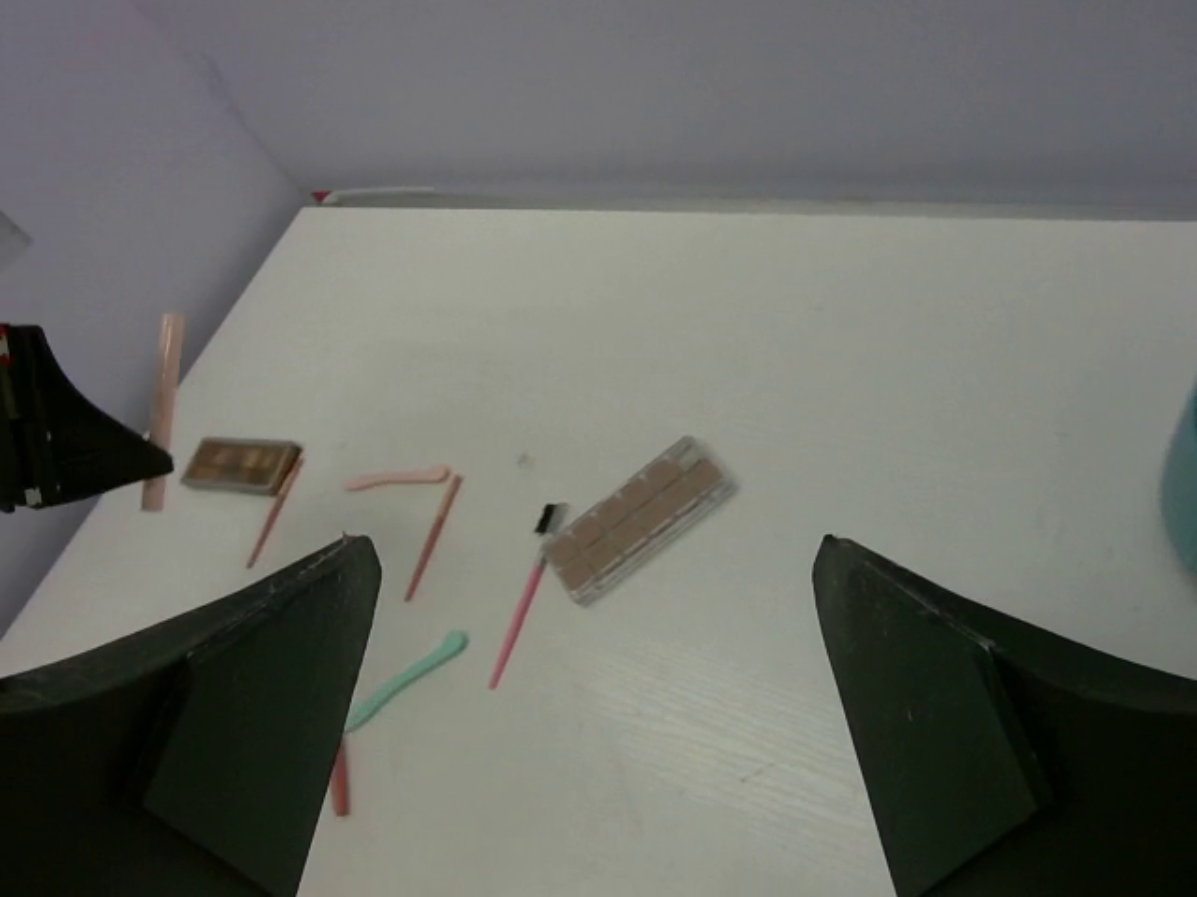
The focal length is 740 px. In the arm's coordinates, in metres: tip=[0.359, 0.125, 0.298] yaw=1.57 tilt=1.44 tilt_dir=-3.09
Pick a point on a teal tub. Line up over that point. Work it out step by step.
Teal tub: pixel (1182, 475)
Spot straight below the gripper: (811, 775)
Error right in the image ≈ 0.196 m
Error up in the image ≈ 0.112 m
Image right, in the arm's axes = (cos(yaw), sin(yaw)) = (cos(1.57), sin(1.57)) = (0.001, 1.000)
Image up, in the arm's axes = (-sin(yaw), cos(yaw)) = (-1.000, 0.001)
Move = error right × image right + error up × image up = 0.196 × (0.001, 1.000) + 0.112 × (-1.000, 0.001) = (-0.112, 0.196) m
New position = tip + move = (0.359, 0.125) + (-0.112, 0.196) = (0.247, 0.321) m
Length of the move = √((-0.112)² + 0.196²) = 0.226 m
Lined up already (within 0.02 m)? 0.226 ≥ 0.02, so no
